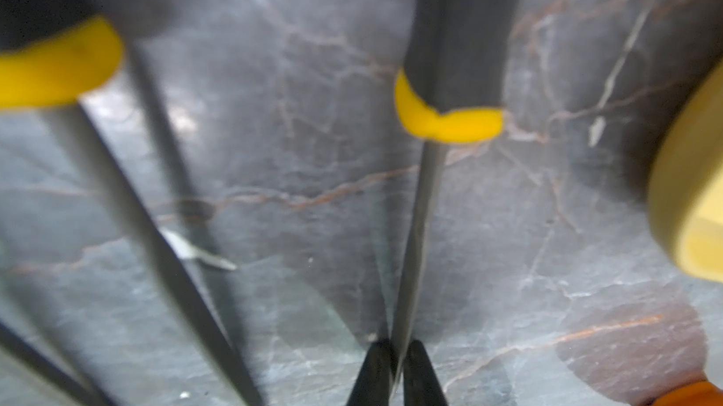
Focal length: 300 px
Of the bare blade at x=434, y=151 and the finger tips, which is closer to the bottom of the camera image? the finger tips
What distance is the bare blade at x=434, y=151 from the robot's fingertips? 0.071m
